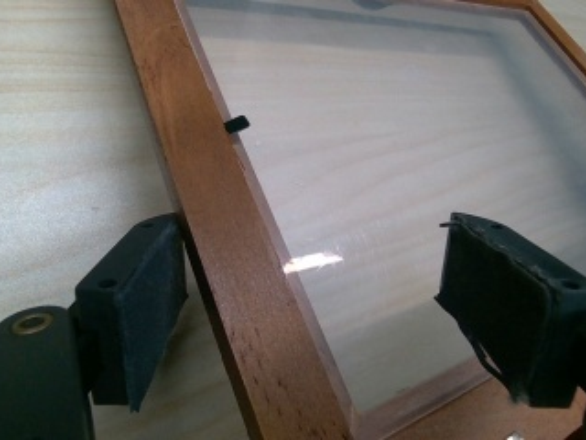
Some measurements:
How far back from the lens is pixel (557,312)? 0.068 m
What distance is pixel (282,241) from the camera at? 0.133 m
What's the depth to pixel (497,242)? 0.083 m
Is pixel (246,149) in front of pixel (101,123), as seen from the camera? no
